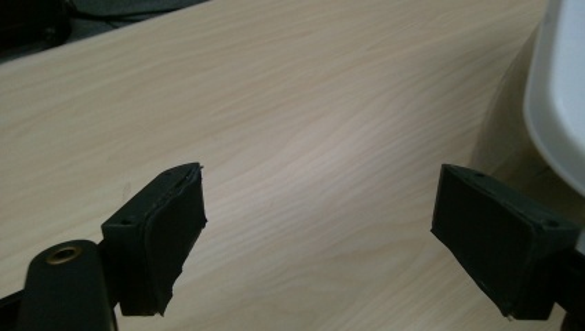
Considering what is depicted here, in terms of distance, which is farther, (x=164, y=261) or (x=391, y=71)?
(x=391, y=71)

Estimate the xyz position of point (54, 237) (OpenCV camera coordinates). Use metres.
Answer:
(-0.177, 0.054, 0.221)

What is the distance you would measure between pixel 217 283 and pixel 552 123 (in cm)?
20.7

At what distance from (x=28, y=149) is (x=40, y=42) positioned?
145.3cm

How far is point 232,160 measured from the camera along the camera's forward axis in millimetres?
258

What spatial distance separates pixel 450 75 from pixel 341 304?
0.809 feet

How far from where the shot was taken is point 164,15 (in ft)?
1.19

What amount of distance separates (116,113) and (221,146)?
114mm

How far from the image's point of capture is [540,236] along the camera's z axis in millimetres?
61

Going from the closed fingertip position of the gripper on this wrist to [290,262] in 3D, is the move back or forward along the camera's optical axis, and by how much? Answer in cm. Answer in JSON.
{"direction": "forward", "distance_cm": 10.1}

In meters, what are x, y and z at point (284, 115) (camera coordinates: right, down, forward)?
(-0.007, -0.048, 0.282)

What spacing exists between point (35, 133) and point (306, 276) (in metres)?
0.28

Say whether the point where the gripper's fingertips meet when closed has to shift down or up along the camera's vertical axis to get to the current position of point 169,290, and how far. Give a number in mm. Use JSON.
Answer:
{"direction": "down", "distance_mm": 23}

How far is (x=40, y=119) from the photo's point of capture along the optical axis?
286 millimetres

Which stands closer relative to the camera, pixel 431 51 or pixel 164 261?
pixel 164 261

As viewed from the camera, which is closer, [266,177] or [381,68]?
[266,177]

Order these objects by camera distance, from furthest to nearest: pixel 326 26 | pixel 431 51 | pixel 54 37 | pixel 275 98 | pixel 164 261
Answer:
pixel 54 37 > pixel 326 26 > pixel 431 51 > pixel 275 98 > pixel 164 261

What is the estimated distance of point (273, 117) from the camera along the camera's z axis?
281mm

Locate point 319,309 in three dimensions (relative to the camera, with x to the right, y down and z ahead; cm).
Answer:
(1.8, 9.6, 19.9)

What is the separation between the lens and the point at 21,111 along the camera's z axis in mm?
292

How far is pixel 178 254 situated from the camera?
0.252 ft

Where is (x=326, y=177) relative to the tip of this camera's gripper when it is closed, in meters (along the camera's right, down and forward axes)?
(0.018, 0.002, 0.134)

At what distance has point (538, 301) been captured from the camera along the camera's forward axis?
0.07 meters

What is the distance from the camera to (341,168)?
25.1cm

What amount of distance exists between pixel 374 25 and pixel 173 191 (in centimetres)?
34.1

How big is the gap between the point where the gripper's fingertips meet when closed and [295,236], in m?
0.12

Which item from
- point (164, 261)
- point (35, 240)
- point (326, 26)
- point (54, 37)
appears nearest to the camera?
point (164, 261)
